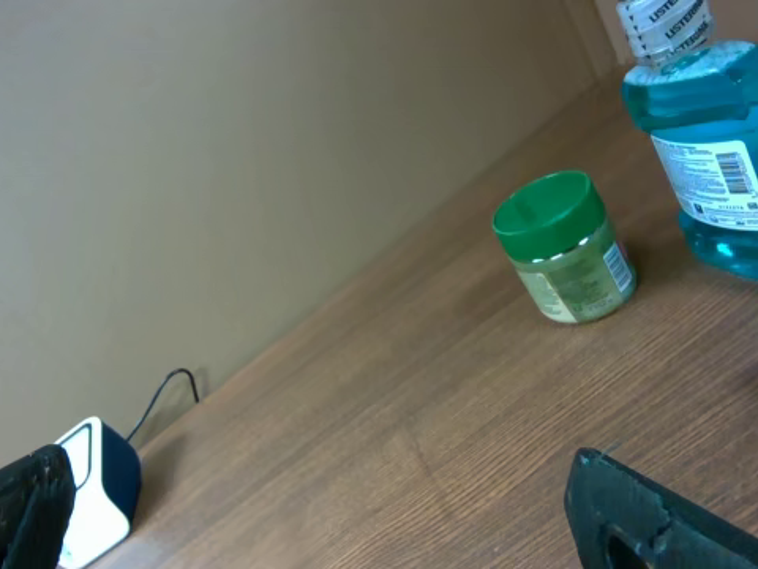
How far sideways, vertically and forward or back is the bottle near column 706, row 89 from the tool tip, in inches? Leave out the unit. Use signs: + is right and up and forward. +7.1, +2.2, +7.3
Give me the fingertip distance to the green-lidded jar near column 551, row 223. In inches, please. Leave out the unit. 10.5
